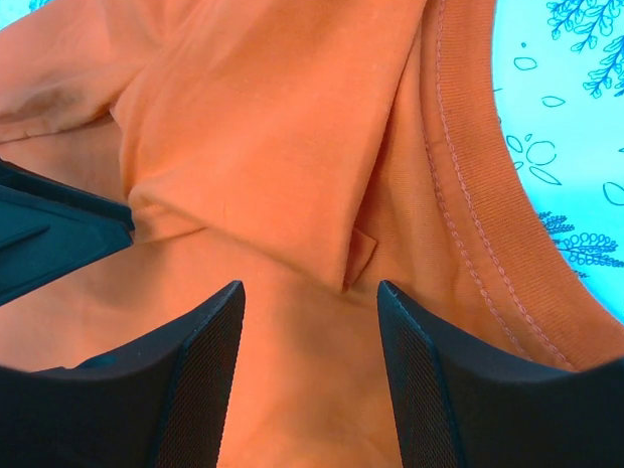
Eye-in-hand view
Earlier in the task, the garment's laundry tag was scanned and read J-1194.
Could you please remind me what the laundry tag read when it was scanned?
The laundry tag read J-1194.
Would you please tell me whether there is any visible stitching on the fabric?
Yes, there are lines of stitching along the curved band.
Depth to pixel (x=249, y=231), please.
About 168 mm
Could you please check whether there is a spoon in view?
No, there isn't.
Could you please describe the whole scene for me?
A piece of orange fabric, which looks like a garment, lies loosely folded with a stitched band curving along its right side. Beneath it is a bright blue and white surface printed with leafy sprigs and small oval outlines. Dark gripper fingers reach in from the bottom, and a dark teal pointed object enters from the left.
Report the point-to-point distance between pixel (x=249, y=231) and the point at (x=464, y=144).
About 90 mm
